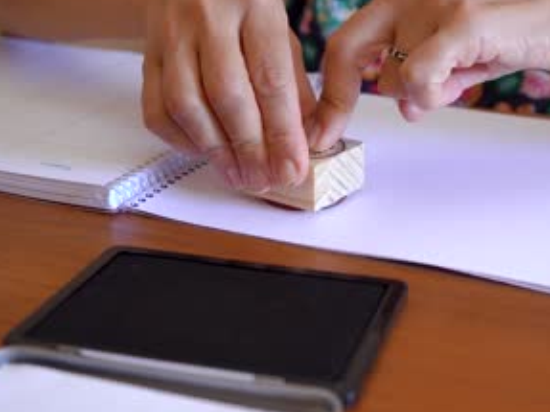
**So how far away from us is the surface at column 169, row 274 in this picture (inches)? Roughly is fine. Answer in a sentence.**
The picture puts the surface at column 169, row 274 at a depth of 19in.

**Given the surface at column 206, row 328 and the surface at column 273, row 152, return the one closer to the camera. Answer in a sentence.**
Comparing how far the surface at column 206, row 328 and the surface at column 273, row 152 are from the camera, the nearer is the surface at column 206, row 328.

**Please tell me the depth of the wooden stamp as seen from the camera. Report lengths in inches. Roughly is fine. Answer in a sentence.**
The camera is separated from the wooden stamp by 21in.

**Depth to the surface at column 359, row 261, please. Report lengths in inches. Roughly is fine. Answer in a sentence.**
The depth at the surface at column 359, row 261 is 20in.

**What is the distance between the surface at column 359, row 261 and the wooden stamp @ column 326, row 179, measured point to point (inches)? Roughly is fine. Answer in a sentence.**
A string stretched from the surface at column 359, row 261 to the wooden stamp @ column 326, row 179 would measure 2in.

